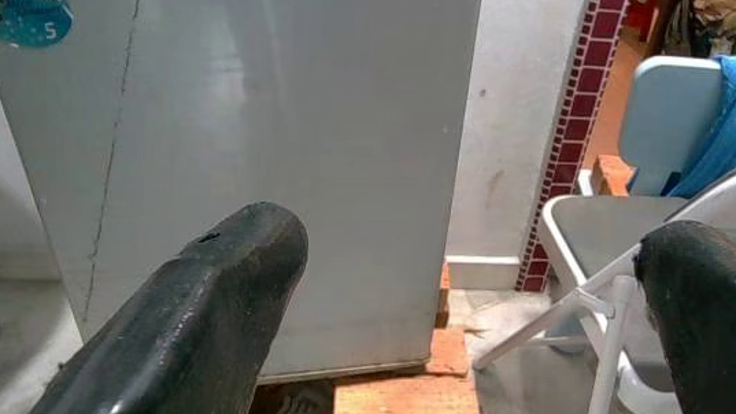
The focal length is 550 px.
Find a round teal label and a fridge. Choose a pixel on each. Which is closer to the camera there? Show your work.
Round teal label: at (28, 15), depth ≈ 47.2 cm
Fridge: at (324, 56), depth ≈ 54.1 cm
Comparison: 47.2 < 54.1
Closer: round teal label
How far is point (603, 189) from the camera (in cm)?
109.8
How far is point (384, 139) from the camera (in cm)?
60.6
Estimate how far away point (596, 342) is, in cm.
68.1
